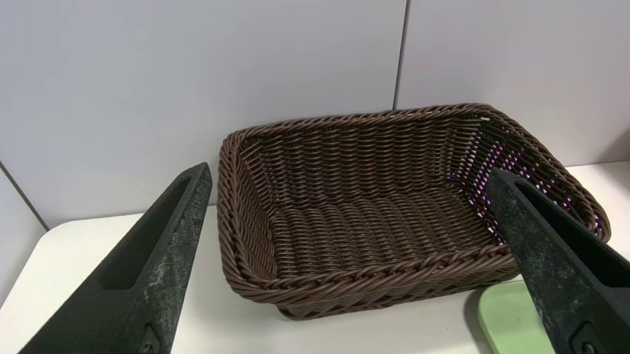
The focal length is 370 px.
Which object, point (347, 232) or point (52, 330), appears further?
point (347, 232)

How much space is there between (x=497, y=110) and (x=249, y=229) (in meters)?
0.28

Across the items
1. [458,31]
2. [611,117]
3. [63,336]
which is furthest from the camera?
[611,117]

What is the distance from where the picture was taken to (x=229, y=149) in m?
0.35

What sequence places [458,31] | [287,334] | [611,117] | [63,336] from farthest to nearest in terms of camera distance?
[611,117]
[458,31]
[287,334]
[63,336]

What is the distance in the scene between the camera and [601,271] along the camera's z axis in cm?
8.0

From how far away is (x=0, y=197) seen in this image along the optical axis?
0.37 m

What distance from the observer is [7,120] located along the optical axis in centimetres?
34.7

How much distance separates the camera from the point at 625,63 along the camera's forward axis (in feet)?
1.32

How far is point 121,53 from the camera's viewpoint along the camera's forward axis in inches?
12.70

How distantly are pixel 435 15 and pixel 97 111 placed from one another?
0.33 meters

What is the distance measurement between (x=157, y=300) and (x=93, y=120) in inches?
13.57

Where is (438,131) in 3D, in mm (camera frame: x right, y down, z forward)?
(135, -50, 405)

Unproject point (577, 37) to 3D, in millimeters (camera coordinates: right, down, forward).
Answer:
(266, -141, 374)

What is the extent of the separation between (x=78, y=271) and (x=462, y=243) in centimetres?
39.2

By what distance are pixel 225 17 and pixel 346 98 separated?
5.39 inches

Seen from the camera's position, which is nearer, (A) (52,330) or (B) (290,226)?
(A) (52,330)

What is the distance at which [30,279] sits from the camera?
1.207 feet

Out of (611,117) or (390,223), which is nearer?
(390,223)

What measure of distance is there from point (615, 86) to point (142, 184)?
21.51 inches

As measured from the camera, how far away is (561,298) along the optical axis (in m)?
0.08

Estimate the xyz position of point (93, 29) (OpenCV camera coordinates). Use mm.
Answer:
(-184, -122, 308)

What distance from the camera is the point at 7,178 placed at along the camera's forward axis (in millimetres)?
383
